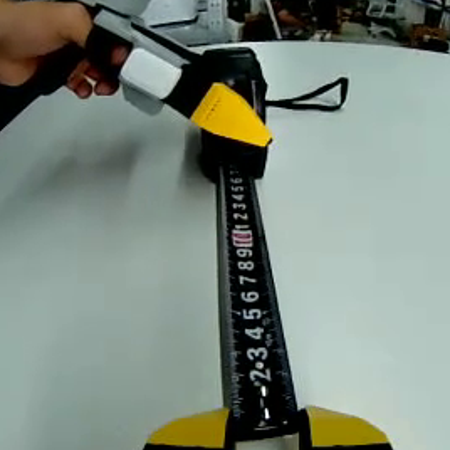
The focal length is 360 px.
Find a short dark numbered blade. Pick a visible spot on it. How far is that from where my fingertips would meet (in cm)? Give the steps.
Where the fingertips would meet: at (281, 404), depth ≈ 12.5 cm
Short dark numbered blade: at (262, 407), depth ≈ 11.6 cm
Ahead = object depth - fingertip depth = 11.6 - 12.5 = -0.9 cm
Right of the fingertips ≈ -0.7 cm
Down from the fingertips ≈ -0.4 cm
Distance = √(ahead² + right² + down²) = √((-0.9)² + (-0.7)² + (-0.4)²) = 1.2 cm
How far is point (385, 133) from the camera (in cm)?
31.2
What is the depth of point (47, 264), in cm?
18.7
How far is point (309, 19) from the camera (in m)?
3.465
